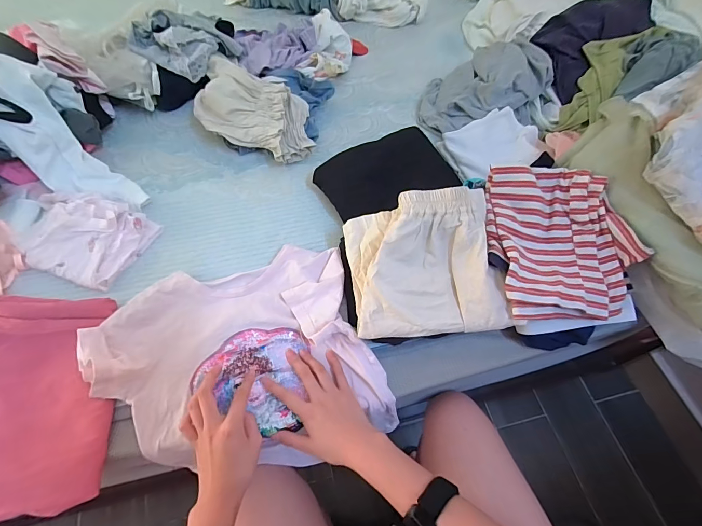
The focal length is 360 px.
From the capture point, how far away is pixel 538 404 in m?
0.986

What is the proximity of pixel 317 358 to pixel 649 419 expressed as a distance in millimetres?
1014

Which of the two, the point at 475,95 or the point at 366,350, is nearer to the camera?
the point at 366,350

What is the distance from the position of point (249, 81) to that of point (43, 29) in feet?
1.217

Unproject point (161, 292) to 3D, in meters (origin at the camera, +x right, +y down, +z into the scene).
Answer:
(-0.276, 0.044, 0.523)

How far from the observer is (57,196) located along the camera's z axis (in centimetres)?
59.5

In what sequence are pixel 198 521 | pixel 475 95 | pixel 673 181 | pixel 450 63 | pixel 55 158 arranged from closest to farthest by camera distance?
pixel 198 521 < pixel 673 181 < pixel 55 158 < pixel 475 95 < pixel 450 63

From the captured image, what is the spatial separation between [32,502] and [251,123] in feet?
1.993

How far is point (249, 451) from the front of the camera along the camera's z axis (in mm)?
430

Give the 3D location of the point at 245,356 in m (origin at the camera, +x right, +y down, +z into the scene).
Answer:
(-0.148, 0.131, 0.501)

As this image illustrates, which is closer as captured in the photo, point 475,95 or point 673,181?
point 673,181

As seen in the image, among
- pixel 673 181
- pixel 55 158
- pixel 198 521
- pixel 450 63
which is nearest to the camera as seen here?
pixel 198 521

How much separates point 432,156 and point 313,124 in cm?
24.4

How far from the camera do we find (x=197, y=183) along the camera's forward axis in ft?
2.178

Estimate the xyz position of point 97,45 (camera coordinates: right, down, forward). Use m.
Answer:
(-0.518, -0.445, 0.732)

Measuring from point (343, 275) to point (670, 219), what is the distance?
0.431 metres

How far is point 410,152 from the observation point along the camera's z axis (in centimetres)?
61.3

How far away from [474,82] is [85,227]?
0.761 m

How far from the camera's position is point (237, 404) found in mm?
439

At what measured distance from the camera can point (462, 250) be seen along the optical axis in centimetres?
46.2

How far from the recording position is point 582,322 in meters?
0.486

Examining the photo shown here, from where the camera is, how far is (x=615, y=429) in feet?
3.248

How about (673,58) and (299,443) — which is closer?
(299,443)
